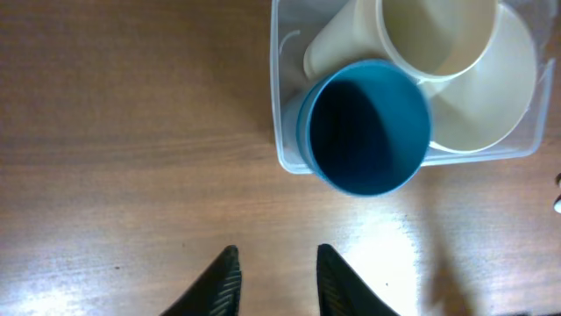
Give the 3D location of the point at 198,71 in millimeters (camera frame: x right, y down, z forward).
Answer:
(-103, -109, 354)

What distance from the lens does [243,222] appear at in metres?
0.39

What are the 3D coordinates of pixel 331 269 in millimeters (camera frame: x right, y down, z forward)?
(13, 29, 74)

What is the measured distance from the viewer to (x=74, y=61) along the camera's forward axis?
33.1 cm

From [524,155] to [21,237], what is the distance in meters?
0.72

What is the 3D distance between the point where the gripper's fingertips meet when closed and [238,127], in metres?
0.29

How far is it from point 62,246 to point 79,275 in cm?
4.4

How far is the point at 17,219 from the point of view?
347 millimetres

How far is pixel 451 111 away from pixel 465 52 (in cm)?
22.9

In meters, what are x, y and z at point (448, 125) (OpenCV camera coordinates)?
(0.221, -0.044, 0.374)

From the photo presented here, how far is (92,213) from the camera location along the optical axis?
1.180 feet

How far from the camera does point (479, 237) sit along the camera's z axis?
1.512 feet

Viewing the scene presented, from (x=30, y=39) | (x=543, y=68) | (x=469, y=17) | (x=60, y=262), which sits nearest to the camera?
(x=469, y=17)

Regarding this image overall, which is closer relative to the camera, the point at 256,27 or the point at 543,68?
the point at 256,27

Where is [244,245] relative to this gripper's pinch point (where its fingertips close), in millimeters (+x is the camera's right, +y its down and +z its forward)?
(-51, 87, 303)

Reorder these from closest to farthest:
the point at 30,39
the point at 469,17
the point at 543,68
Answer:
1. the point at 469,17
2. the point at 30,39
3. the point at 543,68

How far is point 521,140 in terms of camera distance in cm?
44.5

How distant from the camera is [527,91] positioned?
332 mm

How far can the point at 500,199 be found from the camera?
1.496ft

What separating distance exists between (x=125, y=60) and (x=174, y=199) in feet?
0.60

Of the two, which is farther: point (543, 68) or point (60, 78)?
point (543, 68)

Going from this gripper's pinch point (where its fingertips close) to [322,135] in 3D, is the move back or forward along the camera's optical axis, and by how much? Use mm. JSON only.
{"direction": "forward", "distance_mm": 272}

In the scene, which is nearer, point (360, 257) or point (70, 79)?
point (70, 79)

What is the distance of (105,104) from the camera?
34.3 cm

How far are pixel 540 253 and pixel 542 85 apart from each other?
283 millimetres

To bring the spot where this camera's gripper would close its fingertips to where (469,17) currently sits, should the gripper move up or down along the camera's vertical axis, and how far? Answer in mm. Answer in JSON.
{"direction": "up", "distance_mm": 127}

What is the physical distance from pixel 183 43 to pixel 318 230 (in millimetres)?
307
